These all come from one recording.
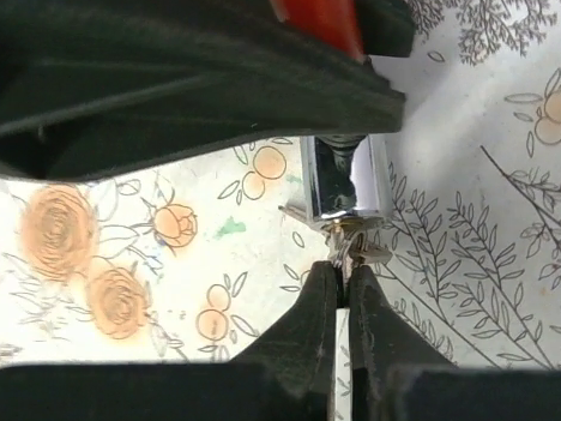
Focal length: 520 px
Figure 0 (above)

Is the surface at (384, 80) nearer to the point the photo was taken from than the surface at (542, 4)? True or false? true
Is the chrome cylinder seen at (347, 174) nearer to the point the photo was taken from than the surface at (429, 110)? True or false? true
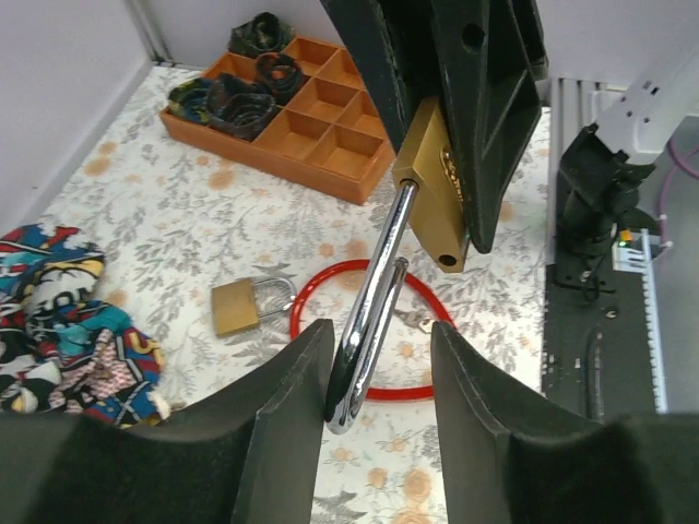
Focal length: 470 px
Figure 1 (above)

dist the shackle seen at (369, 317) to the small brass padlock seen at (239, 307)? approximately 45.0 centimeters
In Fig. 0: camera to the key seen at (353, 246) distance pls approximately 14.5 centimeters
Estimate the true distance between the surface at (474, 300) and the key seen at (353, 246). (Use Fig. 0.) approximately 4.1 centimeters
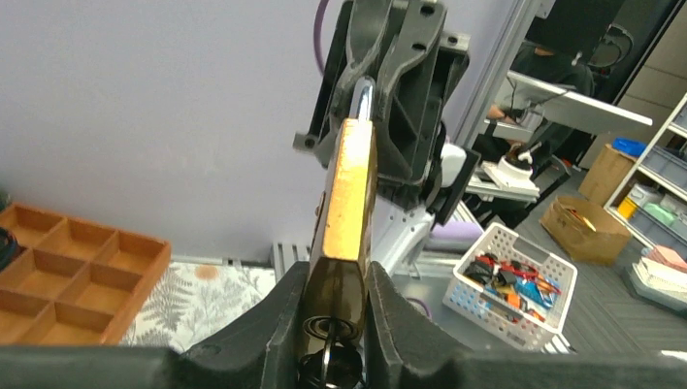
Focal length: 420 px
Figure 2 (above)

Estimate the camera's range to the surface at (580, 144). approximately 433.1 centimeters
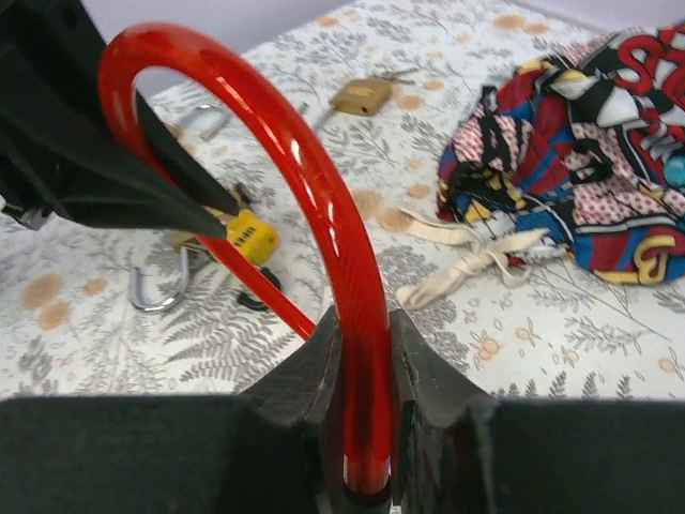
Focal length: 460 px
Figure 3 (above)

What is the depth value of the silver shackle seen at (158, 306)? approximately 38.7 centimeters
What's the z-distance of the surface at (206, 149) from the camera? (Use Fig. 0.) approximately 11.4 centimeters
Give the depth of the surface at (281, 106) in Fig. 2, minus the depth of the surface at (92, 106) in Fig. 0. 60.6 centimeters
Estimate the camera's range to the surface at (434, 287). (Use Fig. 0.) approximately 15.4 centimeters
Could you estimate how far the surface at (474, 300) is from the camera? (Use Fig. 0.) approximately 14.9 centimeters
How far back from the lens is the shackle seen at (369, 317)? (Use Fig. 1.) approximately 13.8 centimeters
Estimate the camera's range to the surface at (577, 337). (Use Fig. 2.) approximately 215.8 centimeters
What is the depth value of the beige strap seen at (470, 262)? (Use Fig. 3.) approximately 33.6 centimeters
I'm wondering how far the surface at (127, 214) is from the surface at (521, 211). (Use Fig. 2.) approximately 145.8 centimeters
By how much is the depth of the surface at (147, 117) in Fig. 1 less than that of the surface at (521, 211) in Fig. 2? 88.5 centimeters
